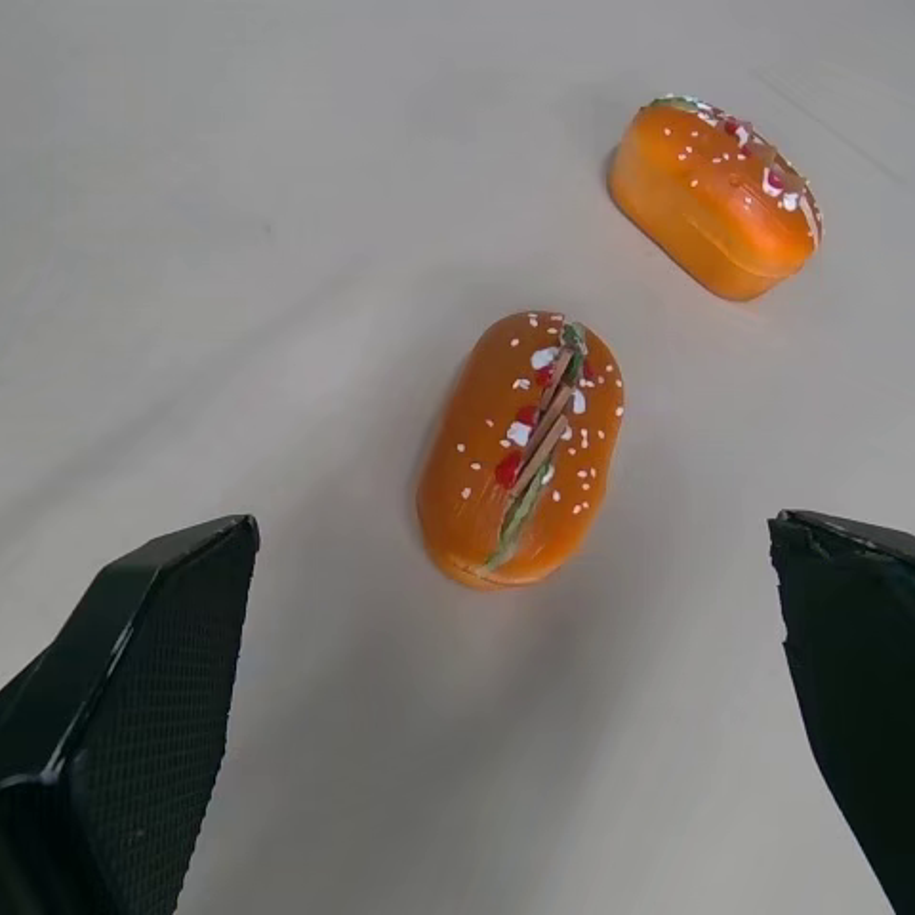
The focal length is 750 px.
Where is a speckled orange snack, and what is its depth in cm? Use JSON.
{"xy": [702, 182], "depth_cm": 26.4}
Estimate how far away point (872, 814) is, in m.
0.074
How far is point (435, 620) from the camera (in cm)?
19.4
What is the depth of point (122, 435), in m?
0.195
